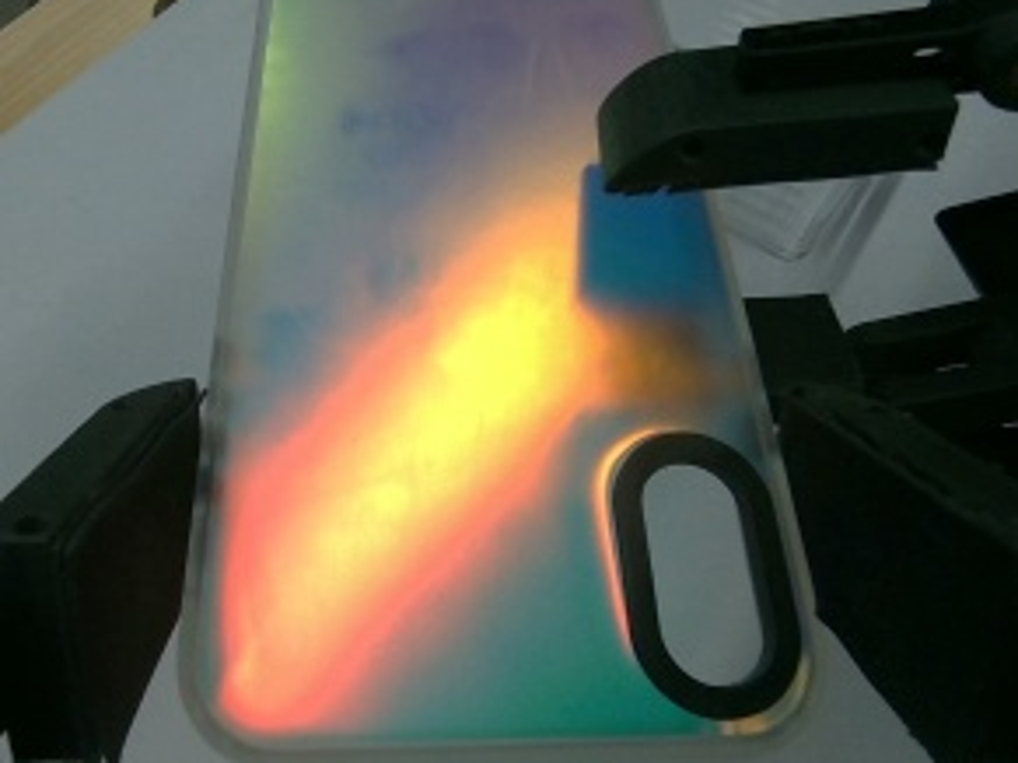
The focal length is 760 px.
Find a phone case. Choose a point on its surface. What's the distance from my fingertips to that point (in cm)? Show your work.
Where the fingertips would meet: at (471, 431), depth ≈ 11.4 cm
Phone case: at (484, 351), depth ≈ 9.2 cm
Forward = object depth - fingertip depth = 9.2 - 11.4 = -2.2 cm
Right of the fingertips ≈ 0.0 cm
Down from the fingertips ≈ -1.1 cm
Total distance = √(forward² + right² + down²) = √((-2.2)² + 0.0² + (-1.1)²) = 2.5 cm
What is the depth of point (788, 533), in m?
0.08
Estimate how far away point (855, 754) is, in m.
0.24
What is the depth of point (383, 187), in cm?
10.4
